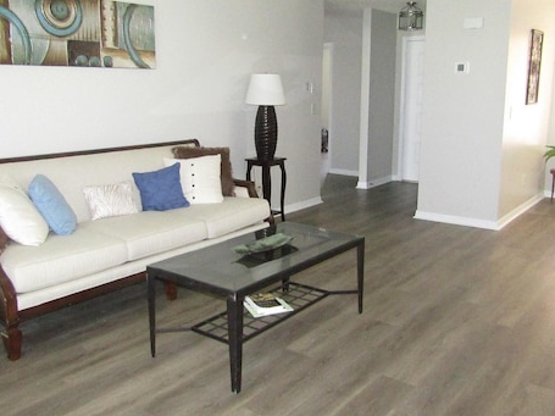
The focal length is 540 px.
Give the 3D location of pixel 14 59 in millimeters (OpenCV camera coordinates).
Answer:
(-1703, -962, 3436)

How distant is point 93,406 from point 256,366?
795 mm

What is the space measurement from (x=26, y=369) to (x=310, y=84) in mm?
4383

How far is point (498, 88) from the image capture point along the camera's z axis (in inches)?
203

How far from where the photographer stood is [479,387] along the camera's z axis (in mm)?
2575

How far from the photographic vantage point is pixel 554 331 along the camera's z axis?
3.17 m

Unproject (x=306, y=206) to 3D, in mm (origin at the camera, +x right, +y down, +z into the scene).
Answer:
(341, -18, 6328)

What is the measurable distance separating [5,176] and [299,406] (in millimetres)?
2243

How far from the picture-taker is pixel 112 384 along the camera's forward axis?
259 centimetres

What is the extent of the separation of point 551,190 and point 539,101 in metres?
1.21

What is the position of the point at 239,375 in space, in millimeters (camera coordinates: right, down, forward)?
(-172, 757, 2497)

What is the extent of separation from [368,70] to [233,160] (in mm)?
2805

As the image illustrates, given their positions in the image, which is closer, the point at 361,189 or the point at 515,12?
the point at 515,12

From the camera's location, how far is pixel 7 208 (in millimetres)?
3022

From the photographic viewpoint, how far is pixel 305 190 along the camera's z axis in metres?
6.32

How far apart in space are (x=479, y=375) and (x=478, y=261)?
6.22 feet

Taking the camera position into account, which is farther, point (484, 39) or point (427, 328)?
point (484, 39)

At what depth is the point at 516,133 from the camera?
5.69 meters

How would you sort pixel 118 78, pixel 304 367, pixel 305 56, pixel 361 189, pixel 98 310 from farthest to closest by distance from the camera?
1. pixel 361 189
2. pixel 305 56
3. pixel 118 78
4. pixel 98 310
5. pixel 304 367

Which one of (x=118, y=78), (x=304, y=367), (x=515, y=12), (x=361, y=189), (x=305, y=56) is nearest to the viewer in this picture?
(x=304, y=367)

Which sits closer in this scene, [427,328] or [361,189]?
[427,328]

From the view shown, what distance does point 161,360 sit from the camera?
2.83m

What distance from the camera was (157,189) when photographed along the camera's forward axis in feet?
12.9
